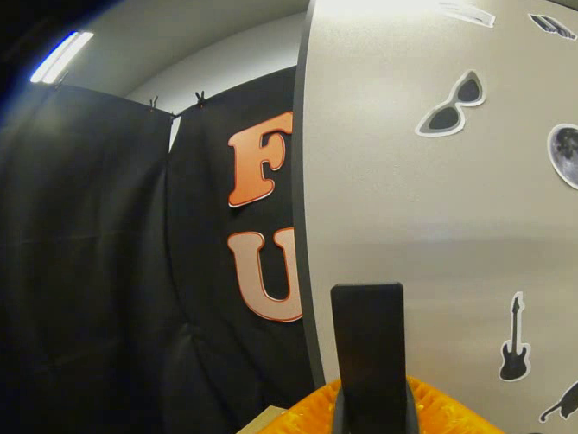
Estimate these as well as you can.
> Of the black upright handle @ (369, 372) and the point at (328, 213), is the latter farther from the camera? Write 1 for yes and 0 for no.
1
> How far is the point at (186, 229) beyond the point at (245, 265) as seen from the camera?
about 16.1cm
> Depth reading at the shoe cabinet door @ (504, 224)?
about 11.5cm
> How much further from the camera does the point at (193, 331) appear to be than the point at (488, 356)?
about 87.7cm
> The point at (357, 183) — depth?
about 15.3cm
